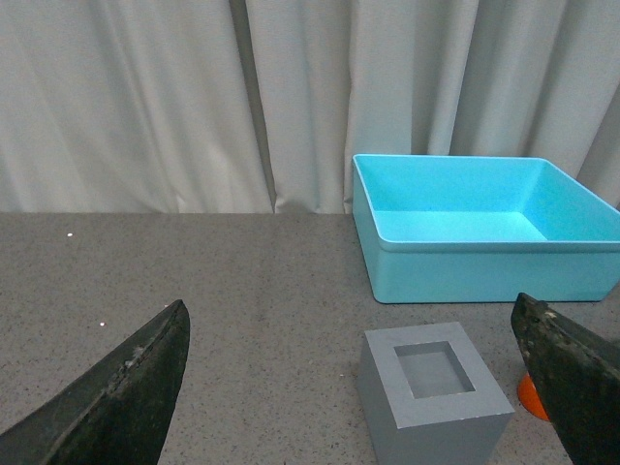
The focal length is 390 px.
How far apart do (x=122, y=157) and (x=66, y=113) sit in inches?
3.60

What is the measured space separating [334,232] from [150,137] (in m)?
0.319

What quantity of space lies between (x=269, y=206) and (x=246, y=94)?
18.3cm

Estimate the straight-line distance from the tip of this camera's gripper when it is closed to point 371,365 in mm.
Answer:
244

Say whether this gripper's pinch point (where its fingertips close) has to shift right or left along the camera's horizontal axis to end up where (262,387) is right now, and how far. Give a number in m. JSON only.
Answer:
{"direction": "left", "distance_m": 0.057}

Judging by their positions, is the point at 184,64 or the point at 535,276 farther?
the point at 184,64

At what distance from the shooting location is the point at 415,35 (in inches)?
20.45

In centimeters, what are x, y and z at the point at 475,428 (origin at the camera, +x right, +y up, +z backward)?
(12.3, -14.1, -28.4)

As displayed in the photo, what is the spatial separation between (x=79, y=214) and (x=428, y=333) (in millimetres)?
587

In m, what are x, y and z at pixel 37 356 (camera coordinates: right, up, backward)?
(-0.287, -0.124, -0.404)

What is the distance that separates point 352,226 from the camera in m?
0.634

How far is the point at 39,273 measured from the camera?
51.4 centimetres

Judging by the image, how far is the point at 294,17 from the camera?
1.598 feet

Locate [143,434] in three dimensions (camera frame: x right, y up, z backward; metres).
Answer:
(-0.033, -0.039, -0.076)

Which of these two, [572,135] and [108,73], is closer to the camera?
[108,73]

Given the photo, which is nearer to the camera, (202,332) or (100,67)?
(202,332)

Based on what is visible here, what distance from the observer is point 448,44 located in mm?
528

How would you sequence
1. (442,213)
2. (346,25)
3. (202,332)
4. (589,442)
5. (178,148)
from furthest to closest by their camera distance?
(442,213) → (178,148) → (346,25) → (202,332) → (589,442)

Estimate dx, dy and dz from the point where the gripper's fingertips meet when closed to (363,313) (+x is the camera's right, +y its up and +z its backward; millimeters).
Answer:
(55, -72, -368)

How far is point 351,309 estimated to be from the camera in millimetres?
474

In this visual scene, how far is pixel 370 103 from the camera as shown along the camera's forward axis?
1.822 feet

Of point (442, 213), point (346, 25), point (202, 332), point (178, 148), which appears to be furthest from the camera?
point (442, 213)

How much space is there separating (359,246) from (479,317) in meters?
0.194

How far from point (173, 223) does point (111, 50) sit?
0.258m

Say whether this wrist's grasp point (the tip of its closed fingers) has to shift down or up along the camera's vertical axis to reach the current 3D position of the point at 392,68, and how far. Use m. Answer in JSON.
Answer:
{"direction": "up", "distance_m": 0.252}

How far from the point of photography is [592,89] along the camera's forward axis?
1.876 feet

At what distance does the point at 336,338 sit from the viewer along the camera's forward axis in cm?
43.4
